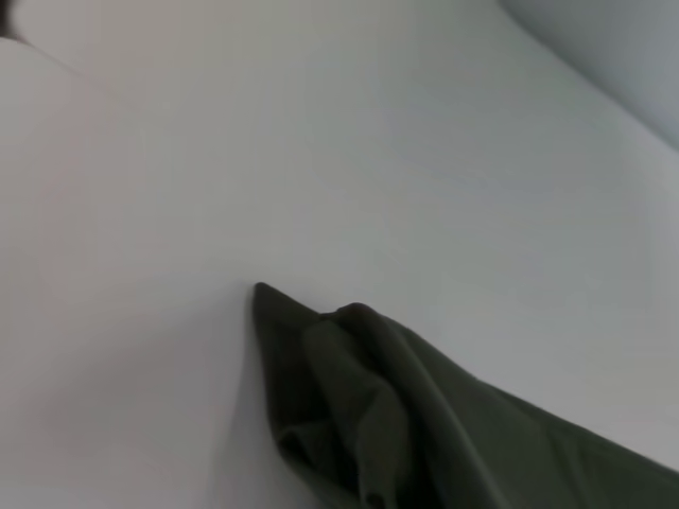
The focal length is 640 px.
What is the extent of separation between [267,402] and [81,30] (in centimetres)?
23.8

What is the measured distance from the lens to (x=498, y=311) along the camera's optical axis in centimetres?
45.7

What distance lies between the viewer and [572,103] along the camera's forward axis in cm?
82.9

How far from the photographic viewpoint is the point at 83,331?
267 mm

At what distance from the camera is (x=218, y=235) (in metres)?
0.343

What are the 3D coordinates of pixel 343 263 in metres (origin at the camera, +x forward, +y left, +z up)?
(0.390, -0.006, -0.003)

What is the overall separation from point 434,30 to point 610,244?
0.944 feet

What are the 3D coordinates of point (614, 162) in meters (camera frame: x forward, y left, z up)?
(0.789, -0.341, 0.116)

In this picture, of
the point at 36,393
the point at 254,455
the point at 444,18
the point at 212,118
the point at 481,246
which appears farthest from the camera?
the point at 444,18

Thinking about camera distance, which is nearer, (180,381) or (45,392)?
(45,392)

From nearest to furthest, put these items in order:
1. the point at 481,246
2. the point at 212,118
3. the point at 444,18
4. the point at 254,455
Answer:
the point at 254,455, the point at 212,118, the point at 481,246, the point at 444,18

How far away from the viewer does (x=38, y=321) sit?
10.22 inches

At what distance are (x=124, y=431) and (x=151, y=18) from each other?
10.90 inches

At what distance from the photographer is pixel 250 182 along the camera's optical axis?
38.4cm

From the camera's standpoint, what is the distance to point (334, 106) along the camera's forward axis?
489 millimetres

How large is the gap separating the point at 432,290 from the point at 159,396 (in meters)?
0.212

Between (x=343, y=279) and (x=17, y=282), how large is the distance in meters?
0.178

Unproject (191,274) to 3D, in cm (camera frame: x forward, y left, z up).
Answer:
(31.8, 6.9, -0.8)

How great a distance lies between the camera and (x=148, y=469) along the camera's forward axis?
25.2 centimetres

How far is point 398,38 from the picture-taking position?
62.9cm

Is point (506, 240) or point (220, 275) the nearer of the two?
point (220, 275)

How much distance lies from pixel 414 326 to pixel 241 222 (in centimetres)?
12.3

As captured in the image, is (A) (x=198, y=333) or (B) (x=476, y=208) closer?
(A) (x=198, y=333)
